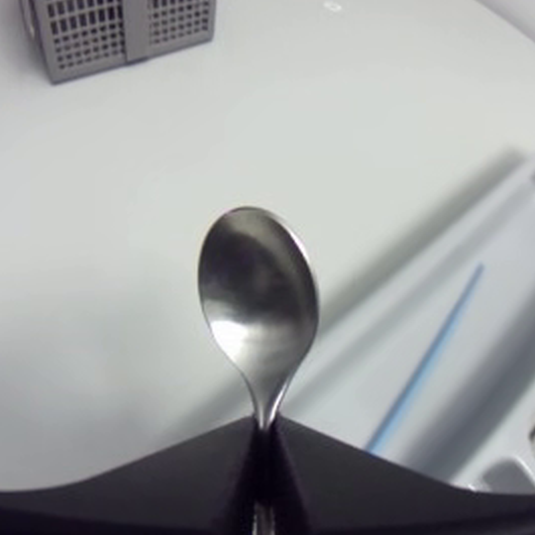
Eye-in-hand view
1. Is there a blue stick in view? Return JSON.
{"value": true}
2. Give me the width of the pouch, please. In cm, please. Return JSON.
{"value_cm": null}
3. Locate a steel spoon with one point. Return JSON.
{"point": [253, 315]}
